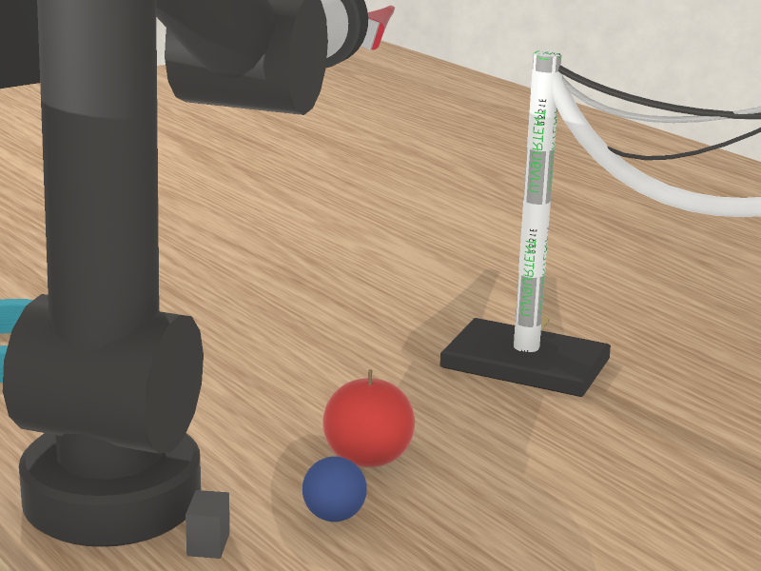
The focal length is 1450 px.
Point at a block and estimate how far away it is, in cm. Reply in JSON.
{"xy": [207, 523], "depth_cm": 84.5}
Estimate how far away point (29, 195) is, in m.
1.437
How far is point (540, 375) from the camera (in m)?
1.065
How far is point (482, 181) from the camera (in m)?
1.516
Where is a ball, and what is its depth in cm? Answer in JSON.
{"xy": [334, 488], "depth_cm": 87.2}
